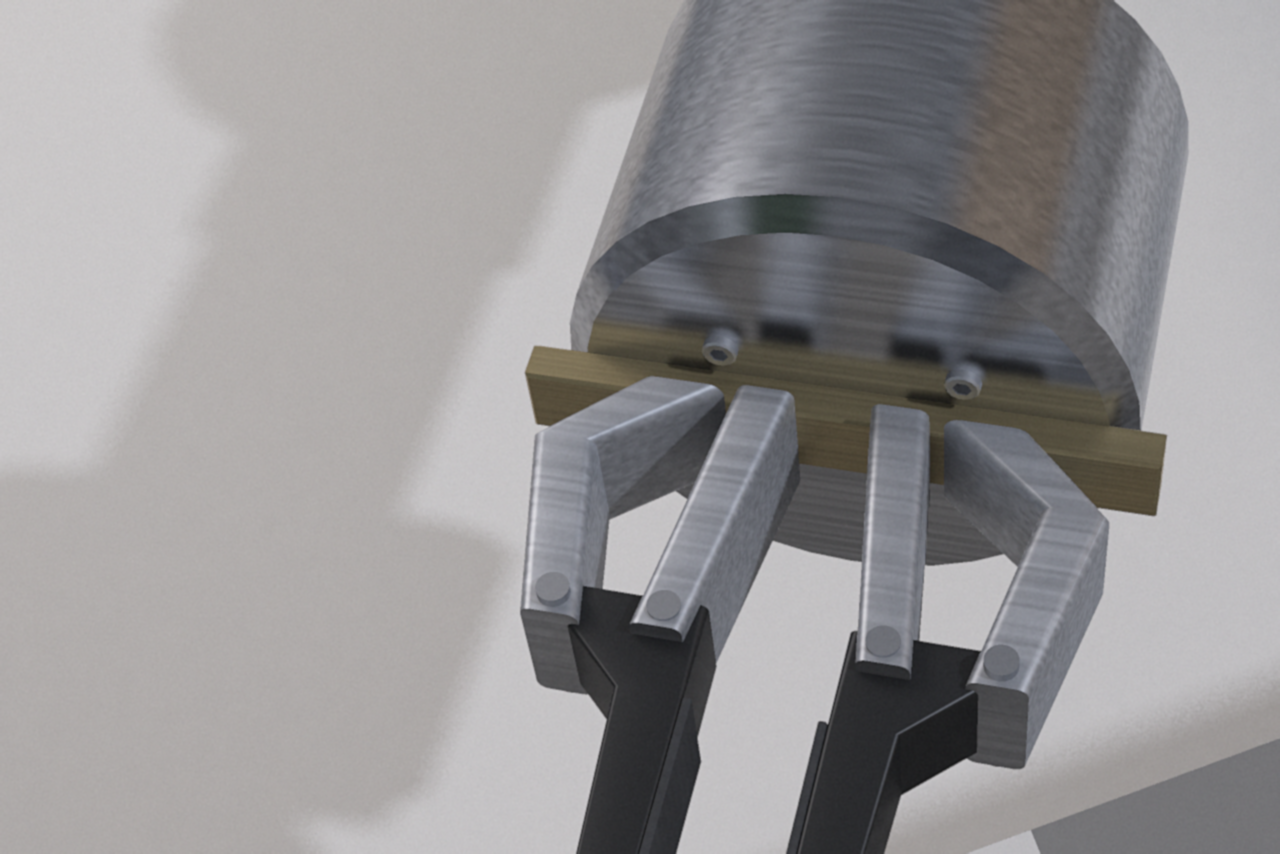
If you stretched a string from the spot at pixel 156,178 straight to the spot at pixel 933,760, how long would it be in centimeters? Answer in JSON.

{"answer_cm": 38.9}

please estimate depth for the spot at pixel 842,510
(Unit: centimeters) Answer in JSON.

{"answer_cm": 37.1}

distance from camera to the spot at pixel 156,178 in centimeters? Answer in JSON.

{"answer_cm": 65.5}

the depth at the spot at pixel 806,502 in centimeters? Answer in JSON.

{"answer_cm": 37.1}

